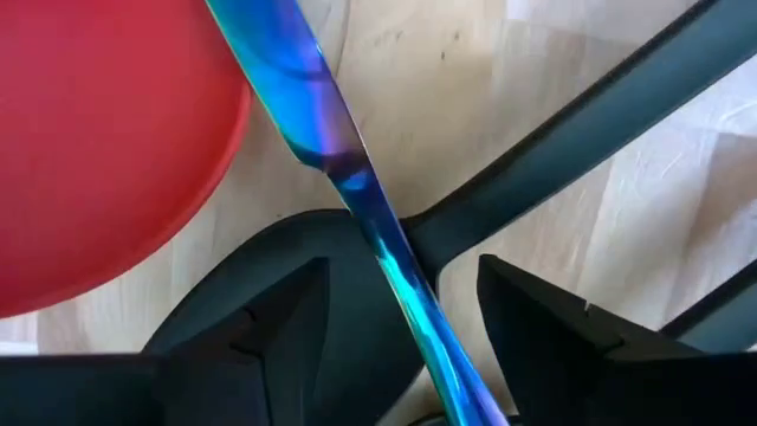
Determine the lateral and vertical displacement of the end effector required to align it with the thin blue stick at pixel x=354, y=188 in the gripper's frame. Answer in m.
0.017 meters to the left and 0.022 meters up
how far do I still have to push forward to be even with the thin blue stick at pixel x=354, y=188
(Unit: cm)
1.5 centimeters
